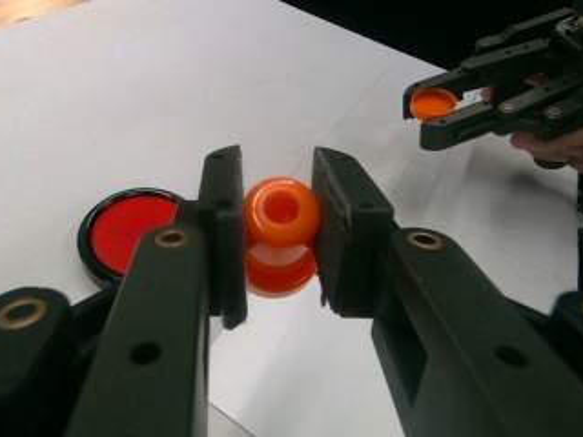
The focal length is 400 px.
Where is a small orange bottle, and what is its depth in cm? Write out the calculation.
Pixel: (279, 201)
Opposite edges: (282, 177), (282, 295)
Size in the image = 295 − 177 = 118 px
Real size ≈ 3.2 cm
Depth = focal length × real size / size in the image = 400 × 3.2 / 118 = 10.8 cm
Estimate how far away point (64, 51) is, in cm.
33.7
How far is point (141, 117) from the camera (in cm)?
29.7
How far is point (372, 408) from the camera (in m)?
0.18
